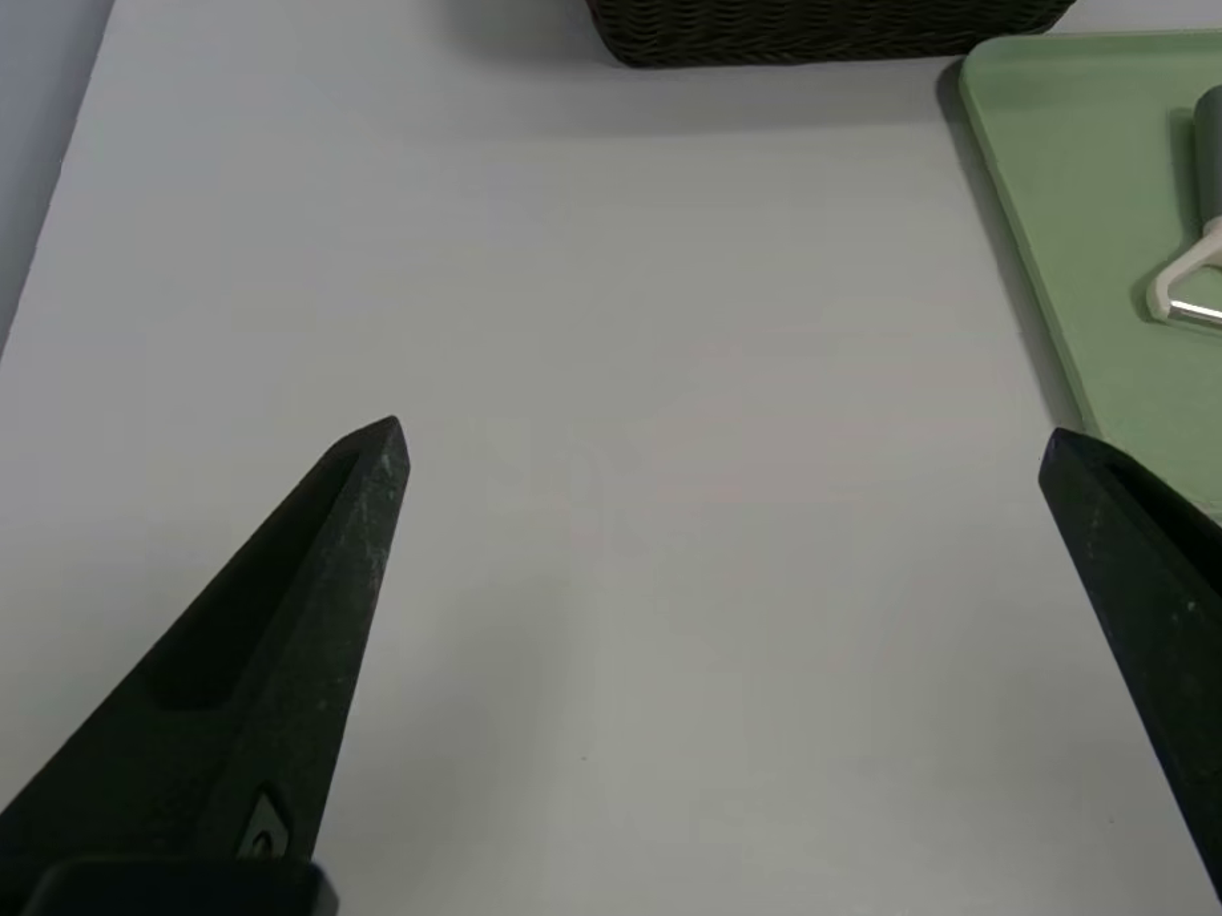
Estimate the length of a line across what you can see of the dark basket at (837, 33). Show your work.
Real size ≈ 22.5 cm
Opposite edges: (599, 29), (1045, 29)
Size in the image = 1045 − 599 = 446 px
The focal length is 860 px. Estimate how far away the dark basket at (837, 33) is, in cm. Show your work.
Depth = focal length × real size ÷ size in the image = 860 × 22.5 ÷ 446 = 43.4 cm
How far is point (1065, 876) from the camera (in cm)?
26.0
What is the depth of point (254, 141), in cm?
39.7
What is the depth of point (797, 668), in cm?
28.8
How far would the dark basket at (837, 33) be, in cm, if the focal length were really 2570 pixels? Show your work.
Depth = focal length × real size ÷ size in the image = 2570 × 22.5 ÷ 446 = 129.7 cm
